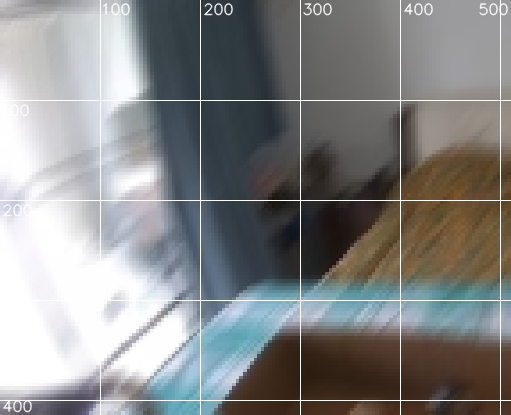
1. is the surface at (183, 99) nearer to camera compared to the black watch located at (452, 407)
No
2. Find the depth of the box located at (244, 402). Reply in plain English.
From the lens, the box located at (244, 402) is about 0.42 metres away.
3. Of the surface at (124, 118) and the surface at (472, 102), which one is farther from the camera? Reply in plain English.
In terms of distance to the camera, between the surface at (472, 102) and the surface at (124, 118) the larger belongs to the surface at (124, 118).
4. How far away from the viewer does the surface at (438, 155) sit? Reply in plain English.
The surface at (438, 155) is at a depth of 2.03 metres.
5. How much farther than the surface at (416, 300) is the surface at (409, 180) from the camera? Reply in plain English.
Taking the surface at (416, 300) as the reference, the surface at (409, 180) is farther away by 1.43 metres.
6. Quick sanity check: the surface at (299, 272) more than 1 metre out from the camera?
Yes
